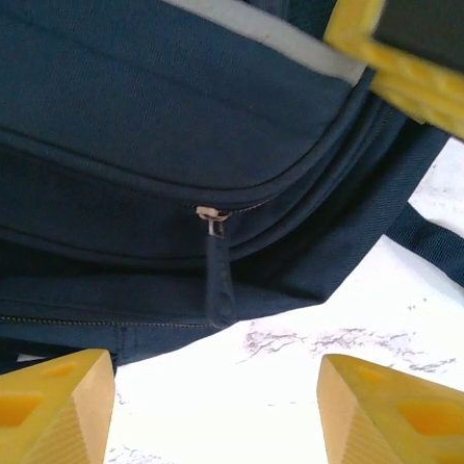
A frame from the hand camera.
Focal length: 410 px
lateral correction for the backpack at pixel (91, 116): left
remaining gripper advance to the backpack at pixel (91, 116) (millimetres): 51
